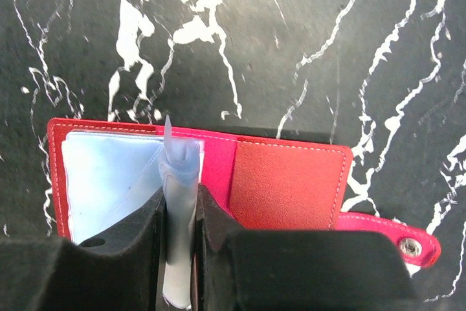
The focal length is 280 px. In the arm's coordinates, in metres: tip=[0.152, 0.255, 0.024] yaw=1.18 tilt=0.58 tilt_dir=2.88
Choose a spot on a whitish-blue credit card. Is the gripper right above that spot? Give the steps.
Whitish-blue credit card: pixel (180, 260)
Going straight down, the gripper lands at: (181, 191)
Offset right in the picture ≈ 0.002 m
Offset up in the picture ≈ -0.024 m
Picture right, in the arm's axes = (cos(yaw), sin(yaw)) = (cos(1.18), sin(1.18)) = (0.381, 0.925)
Picture up, in the arm's axes = (-sin(yaw), cos(yaw)) = (-0.925, 0.381)
Move = offset right × picture right + offset up × picture up = 0.002 × (0.381, 0.925) + (-0.024) × (-0.925, 0.381) = (0.023, -0.007) m
Target = tip + move = (0.152, 0.255) + (0.023, -0.007) = (0.175, 0.248) m
Distance to move = √(0.023² + (-0.007)²) = 0.024 m
Lined up (within 0.02 m)? 0.024 ≥ 0.02, so no
